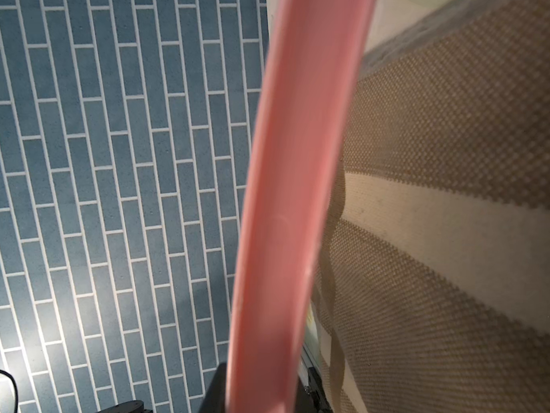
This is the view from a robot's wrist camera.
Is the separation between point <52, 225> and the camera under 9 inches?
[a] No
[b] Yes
a

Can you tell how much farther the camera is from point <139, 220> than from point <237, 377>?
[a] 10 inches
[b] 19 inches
b

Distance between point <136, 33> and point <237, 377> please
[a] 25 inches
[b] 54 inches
a

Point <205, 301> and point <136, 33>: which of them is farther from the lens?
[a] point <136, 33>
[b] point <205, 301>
b

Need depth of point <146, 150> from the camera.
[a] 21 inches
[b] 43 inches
a

